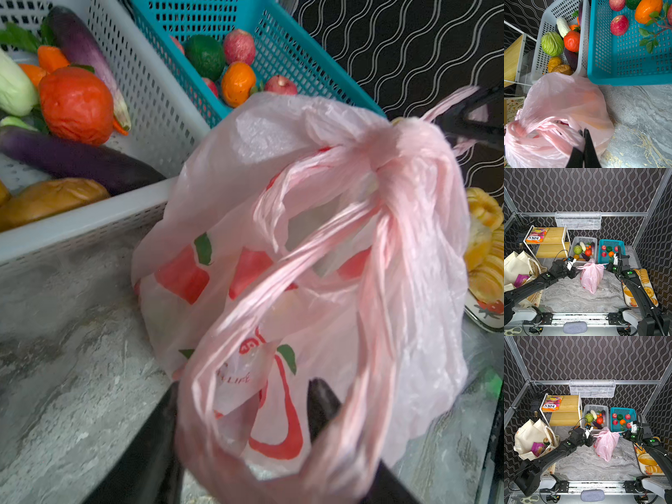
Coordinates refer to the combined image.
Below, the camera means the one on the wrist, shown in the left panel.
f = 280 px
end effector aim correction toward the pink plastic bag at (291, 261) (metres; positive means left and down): (-0.01, -0.04)
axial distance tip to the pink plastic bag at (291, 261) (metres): 0.02
